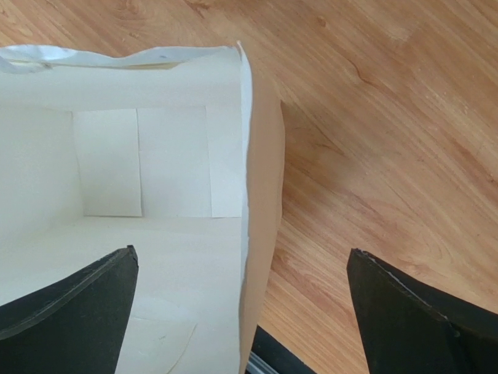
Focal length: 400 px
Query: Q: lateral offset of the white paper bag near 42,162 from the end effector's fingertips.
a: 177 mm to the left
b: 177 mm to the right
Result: a
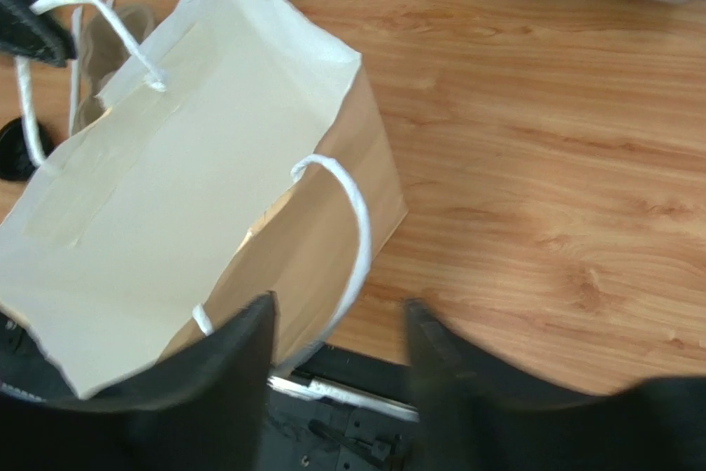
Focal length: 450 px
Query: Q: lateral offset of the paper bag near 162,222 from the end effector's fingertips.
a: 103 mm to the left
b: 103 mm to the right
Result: a
